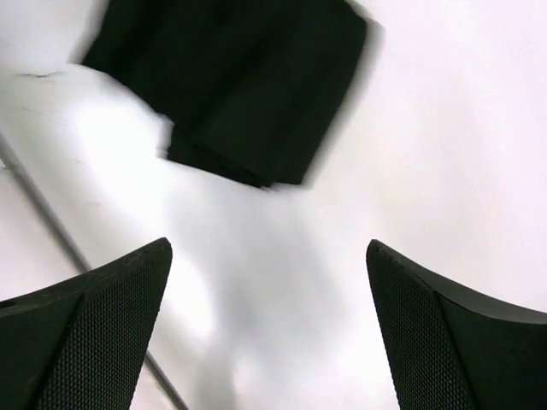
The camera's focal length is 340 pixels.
Is the fabric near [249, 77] beyond where the jaws end up after a 45 centimeters advance along their pointing direction?
No
left or right to line up w/ the fabric?
left
